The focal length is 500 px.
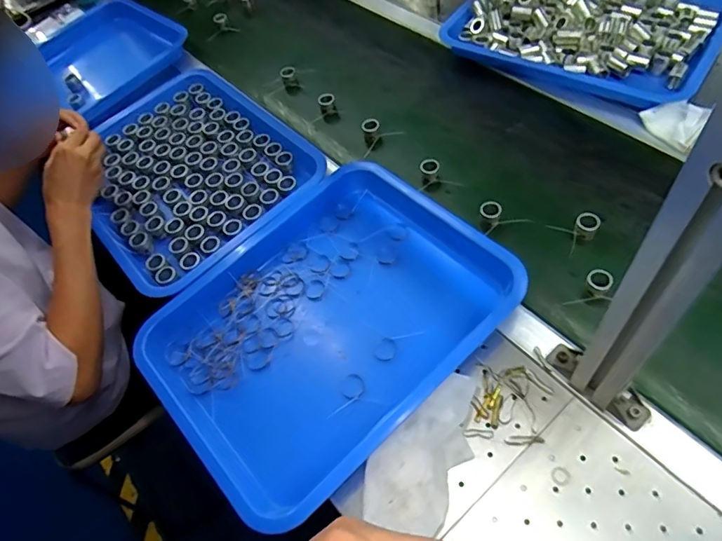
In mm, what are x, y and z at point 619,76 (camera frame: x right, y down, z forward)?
(366, -275, 707)

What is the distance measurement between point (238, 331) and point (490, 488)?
0.32 m

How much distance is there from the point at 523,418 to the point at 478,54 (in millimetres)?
550

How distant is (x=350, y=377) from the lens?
53.7cm

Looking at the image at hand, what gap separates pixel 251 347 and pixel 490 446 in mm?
279

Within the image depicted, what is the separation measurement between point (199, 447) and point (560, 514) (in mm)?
364

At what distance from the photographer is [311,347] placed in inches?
22.13

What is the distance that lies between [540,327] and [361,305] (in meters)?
0.20

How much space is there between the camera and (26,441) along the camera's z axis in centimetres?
72.5

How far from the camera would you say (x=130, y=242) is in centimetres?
66.0

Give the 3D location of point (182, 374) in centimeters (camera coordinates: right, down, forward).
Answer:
(-20.6, 12.0, 57.5)

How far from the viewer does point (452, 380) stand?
51.4cm

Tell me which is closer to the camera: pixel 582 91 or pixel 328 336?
pixel 328 336

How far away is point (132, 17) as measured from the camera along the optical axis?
1028 millimetres

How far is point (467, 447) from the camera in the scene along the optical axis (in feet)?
1.58

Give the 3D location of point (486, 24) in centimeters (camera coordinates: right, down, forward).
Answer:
(19.8, -38.8, 78.8)

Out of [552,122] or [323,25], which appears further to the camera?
[323,25]

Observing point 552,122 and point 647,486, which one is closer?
point 647,486

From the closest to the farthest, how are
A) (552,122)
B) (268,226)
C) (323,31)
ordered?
(268,226) < (552,122) < (323,31)

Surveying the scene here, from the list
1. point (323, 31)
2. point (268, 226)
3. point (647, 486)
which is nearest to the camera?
point (647, 486)

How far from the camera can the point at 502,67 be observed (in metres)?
0.76

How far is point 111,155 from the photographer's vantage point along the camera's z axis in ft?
2.41

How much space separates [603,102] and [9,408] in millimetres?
891
